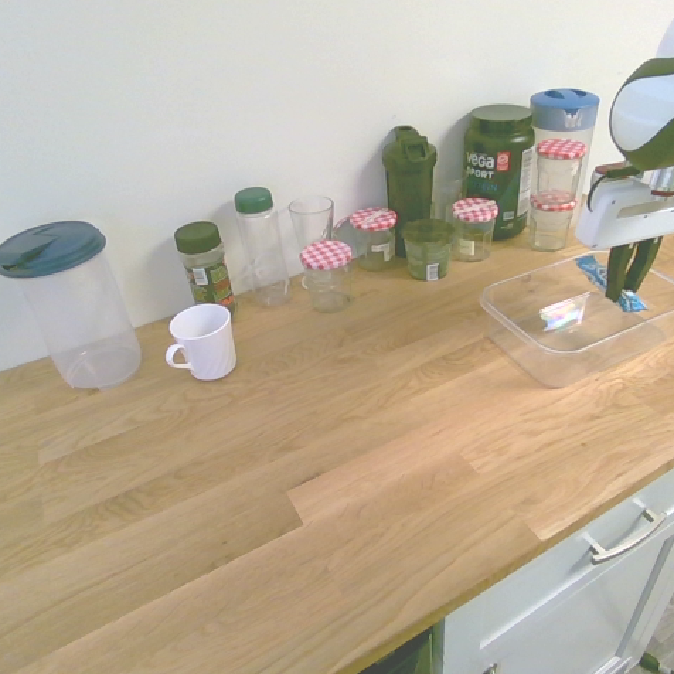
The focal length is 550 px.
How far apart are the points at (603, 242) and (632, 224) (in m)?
0.042
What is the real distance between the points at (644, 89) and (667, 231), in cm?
26.1
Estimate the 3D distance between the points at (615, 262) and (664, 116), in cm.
27.2
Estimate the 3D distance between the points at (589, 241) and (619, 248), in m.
0.075
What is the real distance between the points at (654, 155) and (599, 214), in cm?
13.6
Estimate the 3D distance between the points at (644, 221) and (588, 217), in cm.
8.0
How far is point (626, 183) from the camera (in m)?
0.655
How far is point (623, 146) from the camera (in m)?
0.538
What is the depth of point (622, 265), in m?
0.725
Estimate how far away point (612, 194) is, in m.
0.639
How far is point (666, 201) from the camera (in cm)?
68.2
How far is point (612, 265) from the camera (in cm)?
74.3
